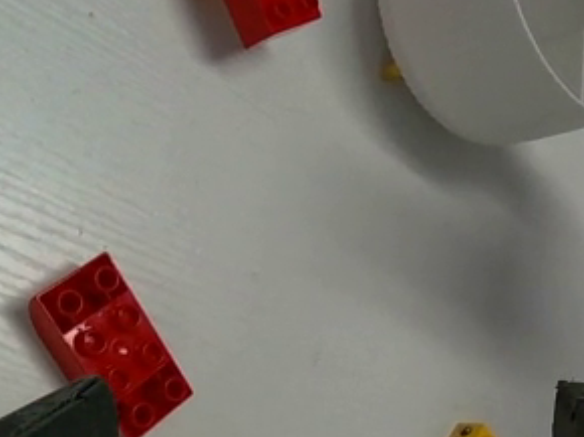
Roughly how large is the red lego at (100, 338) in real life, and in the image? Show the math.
Physical span ≈ 6.1 cm
Edge pixels: (63, 278), (154, 423)
Span in the image = √((154 - 63)² + (423 - 278)²) = 171 px
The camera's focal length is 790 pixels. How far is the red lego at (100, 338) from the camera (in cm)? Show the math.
Depth = focal length × physical span / span in the image = 790 × 6.1 / 171 = 28.2 cm
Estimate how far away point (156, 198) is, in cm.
31.9
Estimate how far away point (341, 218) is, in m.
0.387
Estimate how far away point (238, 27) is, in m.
0.328
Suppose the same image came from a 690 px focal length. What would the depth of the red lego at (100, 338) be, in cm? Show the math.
Depth = focal length × physical span / span in the image = 690 × 6.1 / 171 = 24.6 cm
